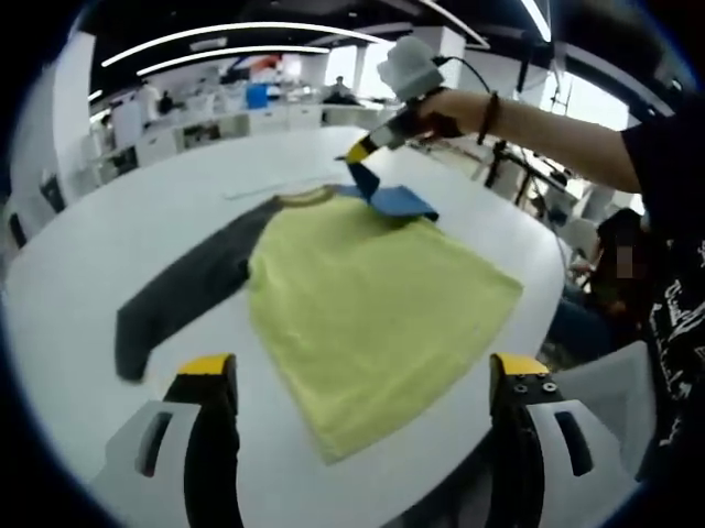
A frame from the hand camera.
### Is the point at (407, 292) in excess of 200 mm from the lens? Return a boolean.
True

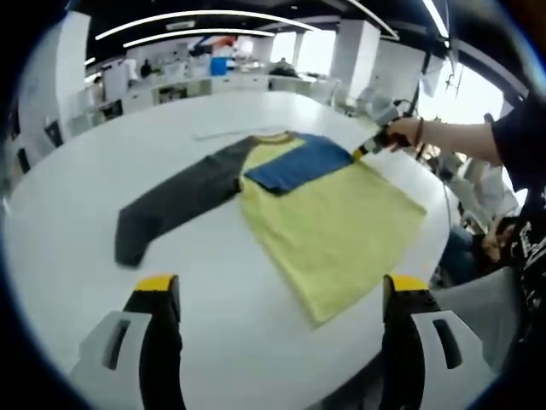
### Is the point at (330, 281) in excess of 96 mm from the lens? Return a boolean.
True

